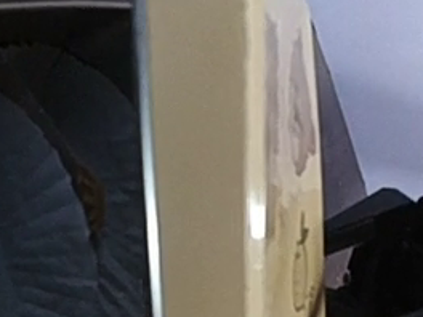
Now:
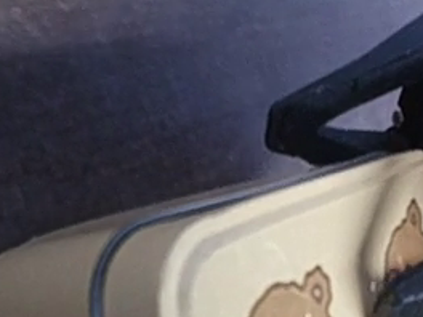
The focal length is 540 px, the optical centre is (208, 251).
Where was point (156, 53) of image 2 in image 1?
out of view
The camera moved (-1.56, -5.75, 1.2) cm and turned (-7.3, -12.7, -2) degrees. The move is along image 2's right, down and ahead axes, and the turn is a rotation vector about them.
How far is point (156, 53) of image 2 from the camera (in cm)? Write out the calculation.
Match in image 1: out of view, so can't triangulate
Depth ≈ 15.8 cm
